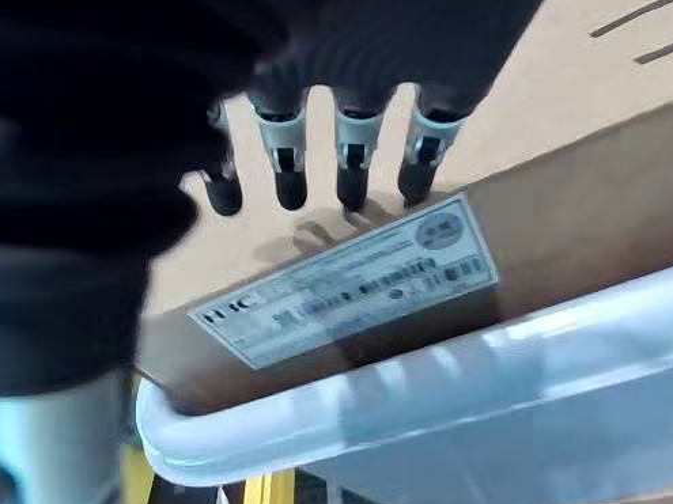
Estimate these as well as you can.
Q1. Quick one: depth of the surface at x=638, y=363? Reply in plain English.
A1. Maybe 17.5 cm.

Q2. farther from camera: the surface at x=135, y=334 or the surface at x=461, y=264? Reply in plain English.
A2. The surface at x=461, y=264 is the farther one.

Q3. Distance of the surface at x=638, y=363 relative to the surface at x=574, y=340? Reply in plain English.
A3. Just about 2.3 cm.

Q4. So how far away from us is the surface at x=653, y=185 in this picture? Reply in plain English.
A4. The camera is 17.3 cm from the surface at x=653, y=185.

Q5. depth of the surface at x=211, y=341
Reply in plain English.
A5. Somewhere near 20.5 cm.

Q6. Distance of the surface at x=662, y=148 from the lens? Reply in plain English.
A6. It's 16.3 cm away.

